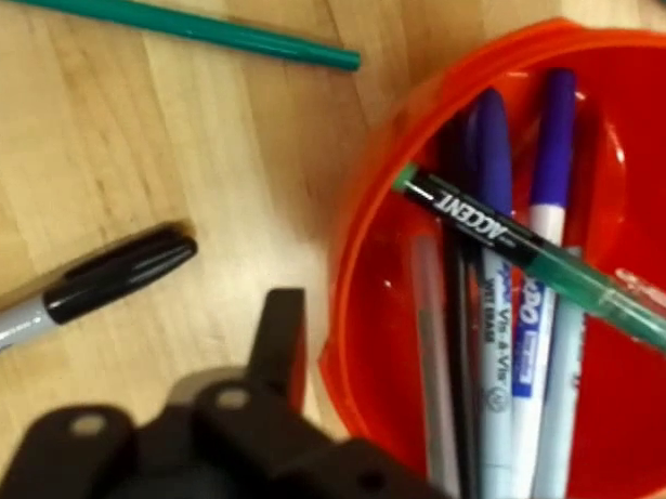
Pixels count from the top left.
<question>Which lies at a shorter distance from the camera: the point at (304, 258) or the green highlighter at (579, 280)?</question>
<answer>The green highlighter at (579, 280).</answer>
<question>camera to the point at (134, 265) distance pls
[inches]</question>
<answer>Approximately 10.3 inches.</answer>
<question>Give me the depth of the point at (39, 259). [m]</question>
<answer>Approximately 0.267 metres.</answer>
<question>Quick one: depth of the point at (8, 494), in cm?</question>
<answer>Approximately 9.6 centimetres.</answer>
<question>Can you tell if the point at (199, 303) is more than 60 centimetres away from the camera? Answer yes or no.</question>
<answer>No.</answer>
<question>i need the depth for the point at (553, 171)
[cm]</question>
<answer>Approximately 23.3 centimetres.</answer>
